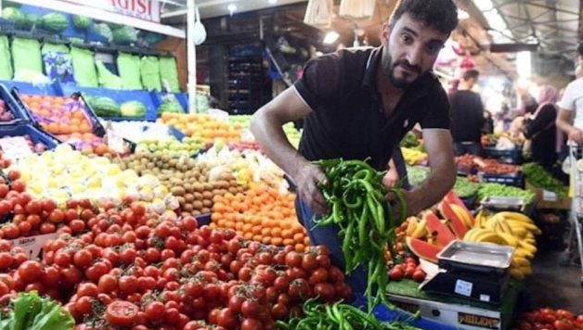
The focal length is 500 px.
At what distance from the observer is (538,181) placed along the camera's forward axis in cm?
725

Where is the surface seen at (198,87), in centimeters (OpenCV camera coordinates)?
(-198, -164, 1059)

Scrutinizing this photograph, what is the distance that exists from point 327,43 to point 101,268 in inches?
343

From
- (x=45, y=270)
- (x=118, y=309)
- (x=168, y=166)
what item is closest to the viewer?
(x=118, y=309)

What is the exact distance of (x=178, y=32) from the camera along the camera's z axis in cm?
979

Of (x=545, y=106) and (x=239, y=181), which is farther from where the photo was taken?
(x=545, y=106)

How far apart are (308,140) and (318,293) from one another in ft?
3.10

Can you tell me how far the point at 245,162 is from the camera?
6.19m

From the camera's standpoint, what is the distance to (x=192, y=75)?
350 inches

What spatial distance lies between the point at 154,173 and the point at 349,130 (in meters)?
3.30

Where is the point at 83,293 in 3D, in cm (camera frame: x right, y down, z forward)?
(-76, 47, 184)

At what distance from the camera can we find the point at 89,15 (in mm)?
7807

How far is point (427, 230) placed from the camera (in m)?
4.40

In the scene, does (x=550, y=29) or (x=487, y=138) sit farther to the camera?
(x=550, y=29)

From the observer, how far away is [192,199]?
489cm

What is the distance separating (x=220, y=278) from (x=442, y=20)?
5.11ft

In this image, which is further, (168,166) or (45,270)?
(168,166)

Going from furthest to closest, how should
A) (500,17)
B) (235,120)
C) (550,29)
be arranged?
(550,29), (500,17), (235,120)

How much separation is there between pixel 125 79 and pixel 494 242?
23.4ft

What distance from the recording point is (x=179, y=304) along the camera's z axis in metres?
1.91

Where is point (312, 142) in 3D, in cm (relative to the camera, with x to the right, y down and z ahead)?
(11, -12, 272)

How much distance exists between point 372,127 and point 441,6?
0.66 meters

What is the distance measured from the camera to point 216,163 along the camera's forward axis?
19.9ft
